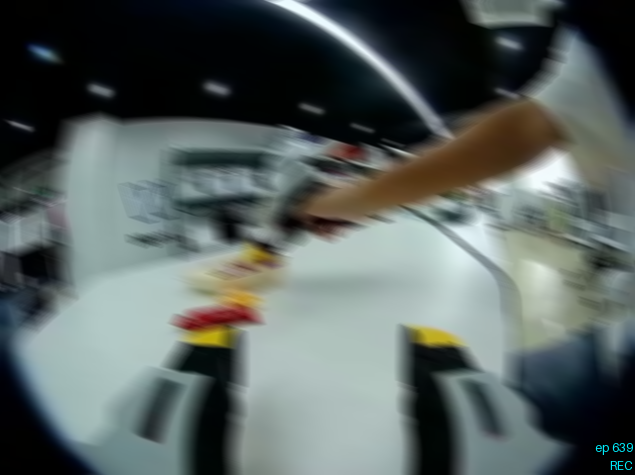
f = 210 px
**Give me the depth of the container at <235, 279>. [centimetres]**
around 31.0 centimeters

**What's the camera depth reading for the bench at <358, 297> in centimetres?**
around 25.7 centimeters

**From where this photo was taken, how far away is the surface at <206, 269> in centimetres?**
around 43.3 centimeters

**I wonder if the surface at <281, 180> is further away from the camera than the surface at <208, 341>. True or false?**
true

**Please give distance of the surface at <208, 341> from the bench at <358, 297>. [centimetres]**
around 20.2 centimeters

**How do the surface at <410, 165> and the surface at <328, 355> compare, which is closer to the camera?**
the surface at <328, 355>

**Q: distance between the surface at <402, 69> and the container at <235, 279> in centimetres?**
around 353.8 centimeters

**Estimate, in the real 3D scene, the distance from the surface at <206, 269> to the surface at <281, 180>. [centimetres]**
around 29.6 centimeters

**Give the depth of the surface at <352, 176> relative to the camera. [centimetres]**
around 367.0 centimeters

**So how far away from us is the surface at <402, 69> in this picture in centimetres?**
around 224.8 centimeters

